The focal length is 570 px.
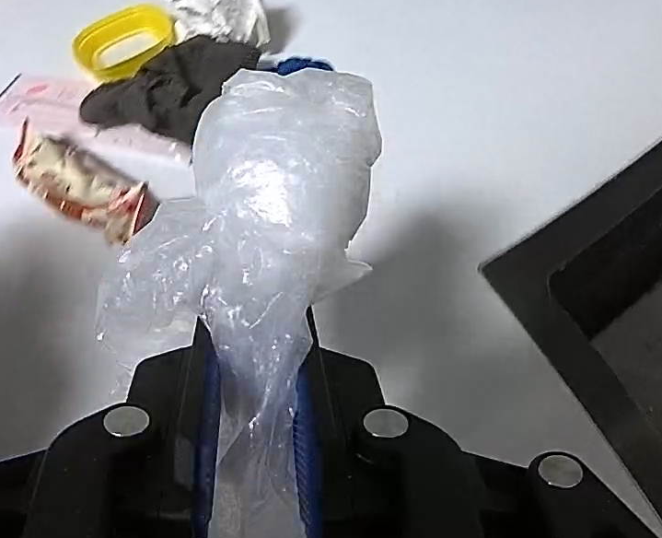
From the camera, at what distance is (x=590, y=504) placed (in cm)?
6.6

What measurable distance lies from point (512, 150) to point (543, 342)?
0.11 metres

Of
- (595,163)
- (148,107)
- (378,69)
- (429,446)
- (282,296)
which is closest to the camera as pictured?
(429,446)

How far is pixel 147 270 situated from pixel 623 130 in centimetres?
28.7

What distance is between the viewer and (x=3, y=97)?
0.36 metres

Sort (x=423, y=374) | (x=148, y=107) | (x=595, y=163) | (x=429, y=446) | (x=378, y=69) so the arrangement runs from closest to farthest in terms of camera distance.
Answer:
(x=429, y=446), (x=423, y=374), (x=148, y=107), (x=595, y=163), (x=378, y=69)

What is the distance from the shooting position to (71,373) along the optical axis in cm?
24.8

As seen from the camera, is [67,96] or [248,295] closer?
[248,295]

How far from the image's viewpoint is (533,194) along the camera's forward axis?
28.2 centimetres

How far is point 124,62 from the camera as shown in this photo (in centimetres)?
33.5

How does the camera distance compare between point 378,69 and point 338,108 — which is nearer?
point 338,108

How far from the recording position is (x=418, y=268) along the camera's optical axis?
0.872ft

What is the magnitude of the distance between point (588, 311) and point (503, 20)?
207mm

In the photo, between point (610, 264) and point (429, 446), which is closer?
point (429, 446)

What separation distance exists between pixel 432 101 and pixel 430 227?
89 millimetres

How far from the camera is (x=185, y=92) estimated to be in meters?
0.28

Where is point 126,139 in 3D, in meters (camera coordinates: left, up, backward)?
(0.124, 0.077, -0.322)

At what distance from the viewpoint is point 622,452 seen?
0.696 ft

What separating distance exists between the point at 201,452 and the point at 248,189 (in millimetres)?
61

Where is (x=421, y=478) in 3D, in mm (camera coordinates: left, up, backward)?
(-12, -28, -71)

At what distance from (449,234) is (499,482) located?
205 millimetres

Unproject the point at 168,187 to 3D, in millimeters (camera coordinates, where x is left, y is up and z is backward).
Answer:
(89, 44, -301)

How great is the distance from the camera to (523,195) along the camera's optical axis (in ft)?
0.92
